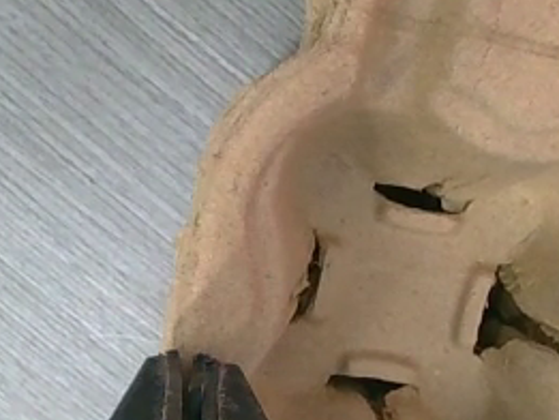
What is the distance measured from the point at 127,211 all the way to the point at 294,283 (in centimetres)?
11.9

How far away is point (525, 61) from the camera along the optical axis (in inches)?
5.92

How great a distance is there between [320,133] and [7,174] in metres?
0.146

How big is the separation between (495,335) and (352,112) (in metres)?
0.070

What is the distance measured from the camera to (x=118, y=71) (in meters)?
0.262

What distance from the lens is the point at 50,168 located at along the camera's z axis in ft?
0.876

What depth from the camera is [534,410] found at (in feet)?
0.585

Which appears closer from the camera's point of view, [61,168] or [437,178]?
[437,178]

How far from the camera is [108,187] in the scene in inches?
10.51

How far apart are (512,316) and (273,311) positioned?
66mm

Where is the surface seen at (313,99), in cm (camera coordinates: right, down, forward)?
(0.6, -1.8, 14.4)

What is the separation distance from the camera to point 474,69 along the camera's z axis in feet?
0.490

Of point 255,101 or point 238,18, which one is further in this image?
point 238,18

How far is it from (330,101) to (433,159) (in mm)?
31

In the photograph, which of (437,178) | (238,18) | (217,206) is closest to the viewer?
(217,206)

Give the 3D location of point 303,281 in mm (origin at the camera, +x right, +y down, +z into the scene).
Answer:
(5, 15, 175)

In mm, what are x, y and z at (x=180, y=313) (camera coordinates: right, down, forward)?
(-17, 18, 143)

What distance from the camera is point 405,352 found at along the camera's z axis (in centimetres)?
18.5

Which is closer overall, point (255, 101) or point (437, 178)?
point (255, 101)

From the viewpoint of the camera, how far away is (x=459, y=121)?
151 millimetres

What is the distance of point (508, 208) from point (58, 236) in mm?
148

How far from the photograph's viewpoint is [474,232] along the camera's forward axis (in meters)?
0.186

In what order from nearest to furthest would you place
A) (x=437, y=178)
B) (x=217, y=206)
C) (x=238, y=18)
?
(x=217, y=206), (x=437, y=178), (x=238, y=18)
